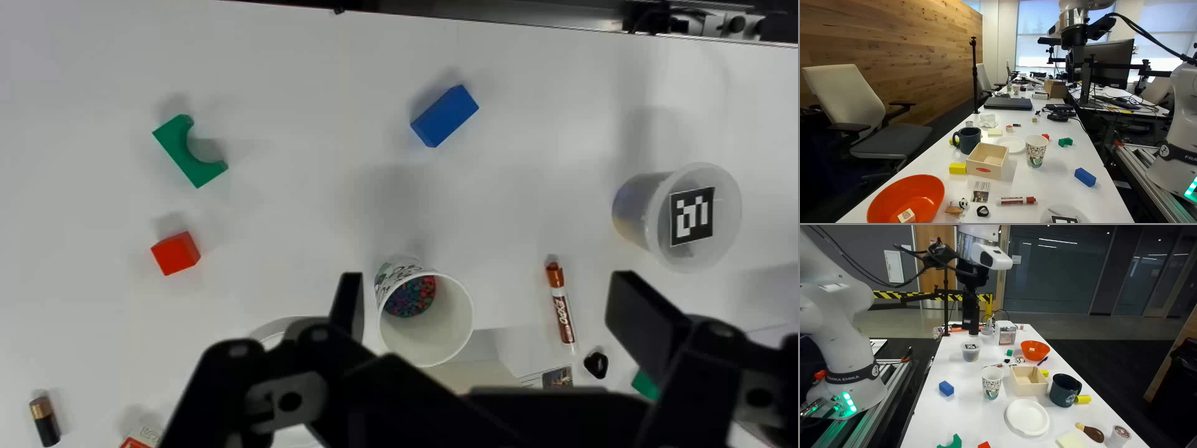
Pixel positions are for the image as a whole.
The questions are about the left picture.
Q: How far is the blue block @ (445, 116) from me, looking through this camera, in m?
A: around 0.441 m
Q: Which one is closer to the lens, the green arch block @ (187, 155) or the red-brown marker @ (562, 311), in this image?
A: the green arch block
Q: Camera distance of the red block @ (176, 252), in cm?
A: around 43.3 cm
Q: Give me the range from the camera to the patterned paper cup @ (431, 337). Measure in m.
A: around 0.447 m
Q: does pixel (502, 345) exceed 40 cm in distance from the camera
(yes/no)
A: yes
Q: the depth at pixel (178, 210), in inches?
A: around 17.7 in
